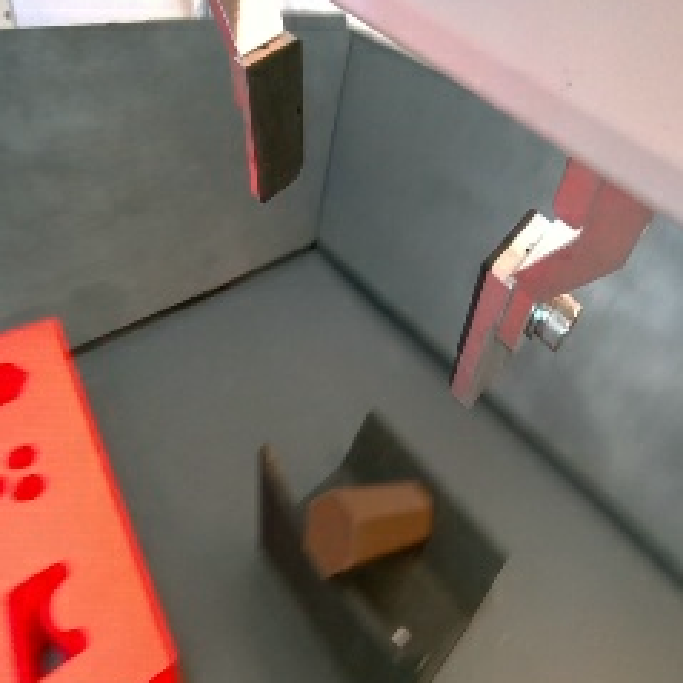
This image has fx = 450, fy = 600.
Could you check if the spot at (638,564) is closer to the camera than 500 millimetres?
yes

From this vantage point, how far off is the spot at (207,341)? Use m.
Estimated at 0.415 metres.

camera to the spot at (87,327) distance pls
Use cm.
Roughly 38.3 centimetres from the viewpoint.

